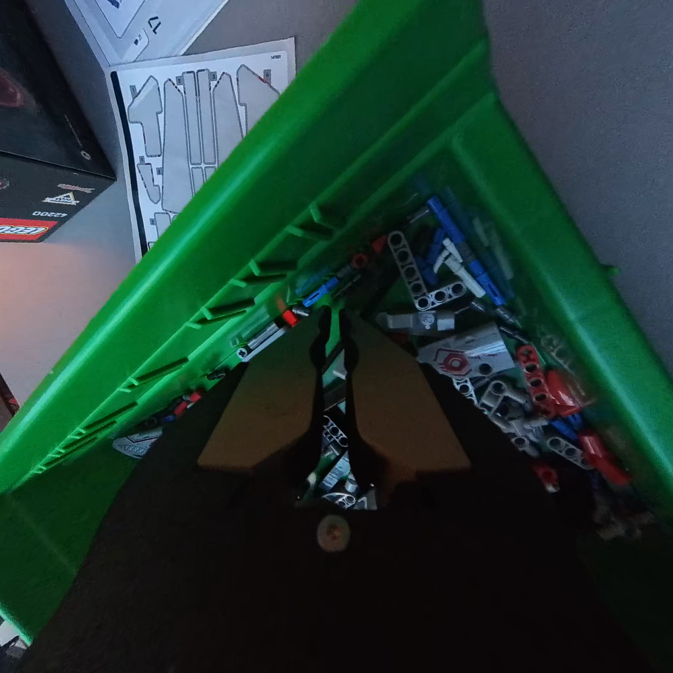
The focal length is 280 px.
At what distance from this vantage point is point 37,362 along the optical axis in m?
0.24

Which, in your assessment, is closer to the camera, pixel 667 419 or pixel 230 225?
pixel 230 225

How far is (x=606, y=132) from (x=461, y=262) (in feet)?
0.23

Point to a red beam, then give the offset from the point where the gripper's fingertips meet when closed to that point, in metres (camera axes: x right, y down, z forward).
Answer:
(533, 375), offset (0.089, 0.032, -0.025)

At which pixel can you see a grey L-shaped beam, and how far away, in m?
(419, 277), 0.129 m

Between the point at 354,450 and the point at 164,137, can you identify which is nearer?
the point at 354,450

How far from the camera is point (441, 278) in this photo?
0.13 m

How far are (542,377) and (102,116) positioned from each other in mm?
272

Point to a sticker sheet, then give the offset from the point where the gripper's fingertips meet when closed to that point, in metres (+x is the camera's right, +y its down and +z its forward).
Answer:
(189,127), offset (-0.079, -0.097, -0.001)

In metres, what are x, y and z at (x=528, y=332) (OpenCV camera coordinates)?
(0.084, -0.002, 0.123)

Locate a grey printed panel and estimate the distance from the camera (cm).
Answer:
(469, 353), 12.9 cm

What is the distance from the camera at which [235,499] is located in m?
0.06

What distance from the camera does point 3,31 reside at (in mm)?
140

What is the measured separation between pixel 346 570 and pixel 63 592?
0.21m

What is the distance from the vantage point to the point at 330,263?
0.12 metres

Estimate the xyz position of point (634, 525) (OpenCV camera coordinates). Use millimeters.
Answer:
(135, 86, 128)

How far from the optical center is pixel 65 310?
216 mm

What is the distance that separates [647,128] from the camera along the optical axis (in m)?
0.10

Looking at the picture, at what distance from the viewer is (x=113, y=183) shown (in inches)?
6.82

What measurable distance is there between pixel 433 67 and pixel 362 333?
76 mm

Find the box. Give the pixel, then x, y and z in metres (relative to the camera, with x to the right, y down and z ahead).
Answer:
[43,145], at (-0.145, -0.094, 0.140)

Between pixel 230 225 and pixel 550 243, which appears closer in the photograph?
pixel 230 225
